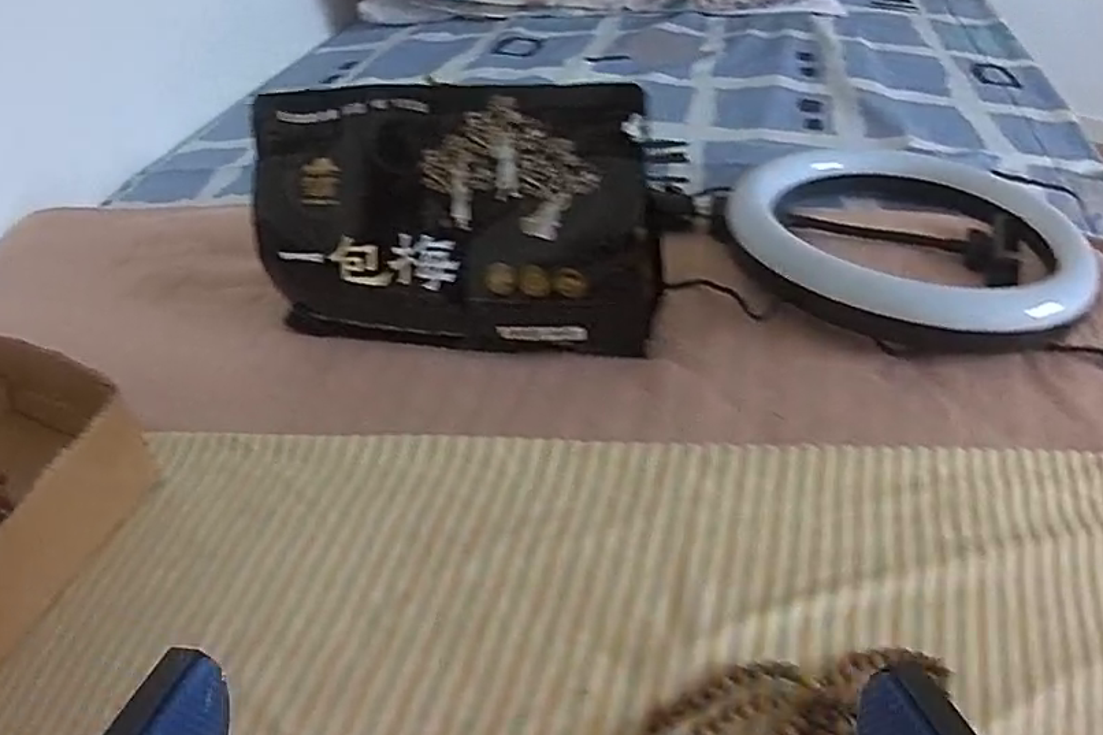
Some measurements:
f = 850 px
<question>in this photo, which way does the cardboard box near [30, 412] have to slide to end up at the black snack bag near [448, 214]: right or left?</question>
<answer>Right</answer>
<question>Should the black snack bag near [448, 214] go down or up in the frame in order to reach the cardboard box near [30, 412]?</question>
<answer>Down</answer>
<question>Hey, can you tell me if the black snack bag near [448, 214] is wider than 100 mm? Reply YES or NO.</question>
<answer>YES</answer>
